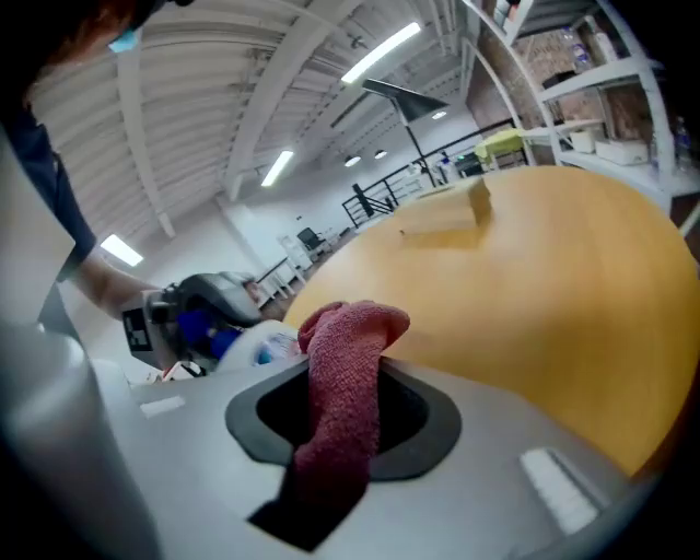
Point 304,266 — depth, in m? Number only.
4.20

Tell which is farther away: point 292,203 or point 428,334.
point 292,203

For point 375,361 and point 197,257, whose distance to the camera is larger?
point 197,257

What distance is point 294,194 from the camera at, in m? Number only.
4.35

